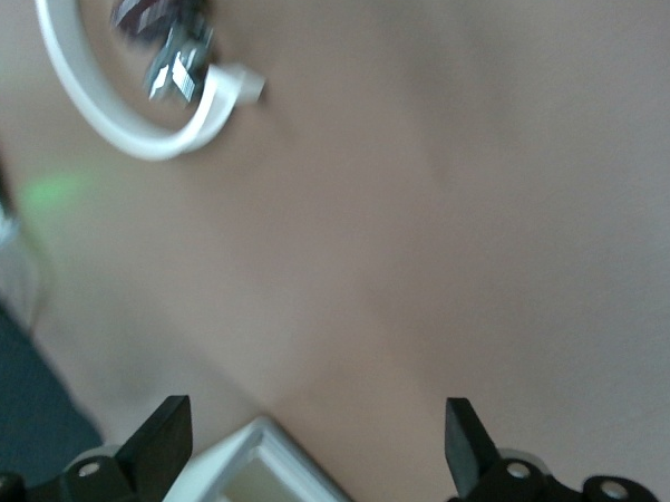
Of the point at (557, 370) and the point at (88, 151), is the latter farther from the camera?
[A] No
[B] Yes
[B] Yes
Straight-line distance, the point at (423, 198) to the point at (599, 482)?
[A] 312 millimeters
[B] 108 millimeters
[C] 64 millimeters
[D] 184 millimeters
[D] 184 millimeters
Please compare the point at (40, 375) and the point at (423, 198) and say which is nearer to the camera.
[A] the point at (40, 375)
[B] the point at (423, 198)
[B] the point at (423, 198)
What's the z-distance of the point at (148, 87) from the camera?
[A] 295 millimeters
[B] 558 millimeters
[A] 295 millimeters
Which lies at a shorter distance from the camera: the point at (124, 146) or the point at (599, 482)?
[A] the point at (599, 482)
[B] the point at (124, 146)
[A] the point at (599, 482)
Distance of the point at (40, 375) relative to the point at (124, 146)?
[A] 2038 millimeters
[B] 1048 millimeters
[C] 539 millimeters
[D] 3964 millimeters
[C] 539 millimeters
